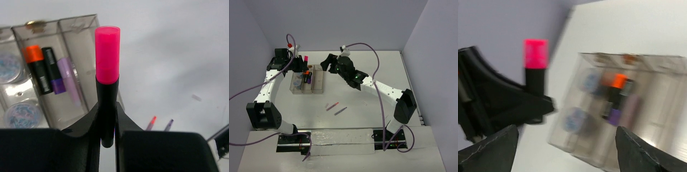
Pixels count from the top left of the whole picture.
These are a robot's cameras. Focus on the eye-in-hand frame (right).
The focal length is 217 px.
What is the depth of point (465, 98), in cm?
21.4
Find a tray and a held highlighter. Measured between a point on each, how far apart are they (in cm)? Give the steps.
Tray: at (668, 83), depth ≈ 42.2 cm
Held highlighter: at (535, 64), depth ≈ 23.6 cm
Gap in the image plane ≈ 22.8 cm
Depth gap = 42.2 − 23.6 = 18.6 cm
Total distance = √(gap in the image plane² + depth gap²) = √(22.8² + 18.6²) = 29.4 cm
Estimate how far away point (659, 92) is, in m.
0.428
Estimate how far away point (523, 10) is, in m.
0.642
